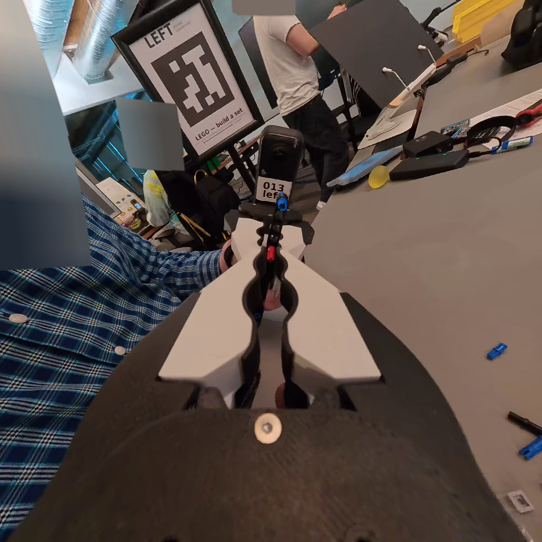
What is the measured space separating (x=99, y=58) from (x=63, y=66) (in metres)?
0.548

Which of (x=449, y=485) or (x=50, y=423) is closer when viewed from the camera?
(x=449, y=485)

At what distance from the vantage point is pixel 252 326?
7.9cm

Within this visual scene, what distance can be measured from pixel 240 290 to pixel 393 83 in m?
0.854

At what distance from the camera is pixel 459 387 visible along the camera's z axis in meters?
0.184

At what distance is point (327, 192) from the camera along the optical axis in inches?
73.18

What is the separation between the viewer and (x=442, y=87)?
0.868 m

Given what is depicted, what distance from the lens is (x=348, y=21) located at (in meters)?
0.656

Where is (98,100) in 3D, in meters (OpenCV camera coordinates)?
(-2.997, -2.948, 3.941)

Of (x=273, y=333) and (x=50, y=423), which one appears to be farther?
(x=273, y=333)

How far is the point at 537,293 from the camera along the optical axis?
0.206 m

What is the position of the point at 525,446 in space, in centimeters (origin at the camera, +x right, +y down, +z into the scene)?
(16.4, 11.3, 14.7)

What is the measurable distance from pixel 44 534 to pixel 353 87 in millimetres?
2659

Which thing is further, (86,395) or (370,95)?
(370,95)

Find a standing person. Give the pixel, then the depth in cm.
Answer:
(293,73), 141.5 cm

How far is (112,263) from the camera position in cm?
28.4

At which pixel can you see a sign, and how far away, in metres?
(187, 79), 0.594 metres

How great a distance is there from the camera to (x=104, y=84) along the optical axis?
13.410ft

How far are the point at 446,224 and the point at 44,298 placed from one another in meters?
0.484
